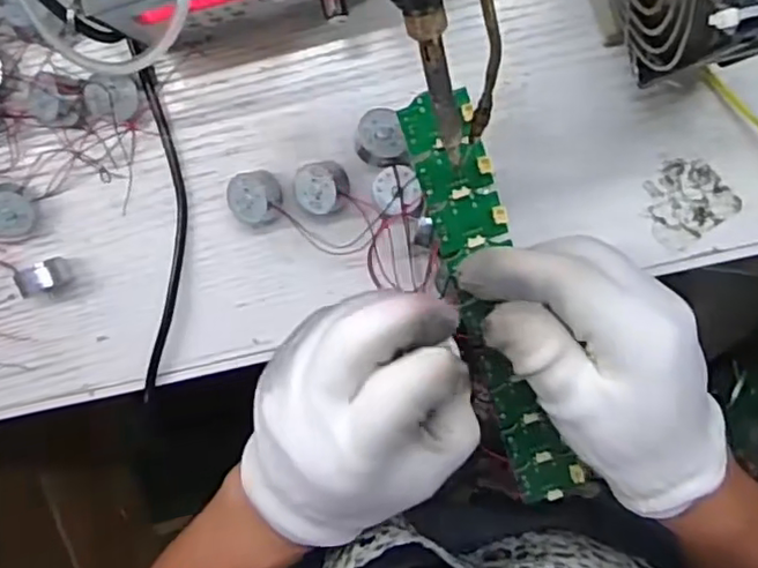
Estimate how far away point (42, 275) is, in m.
0.333
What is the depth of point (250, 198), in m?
0.321
